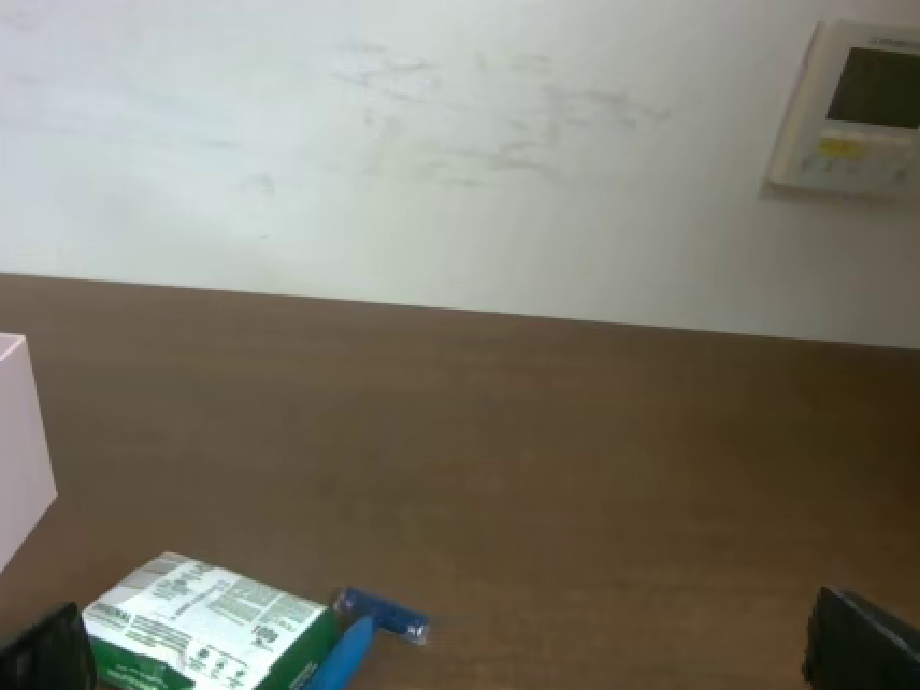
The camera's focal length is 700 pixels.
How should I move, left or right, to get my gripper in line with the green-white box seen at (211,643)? left
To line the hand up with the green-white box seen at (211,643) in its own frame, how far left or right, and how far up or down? left: 7.6 centimetres / down: 11.6 centimetres
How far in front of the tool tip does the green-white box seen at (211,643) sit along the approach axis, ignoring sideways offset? 11.4 centimetres
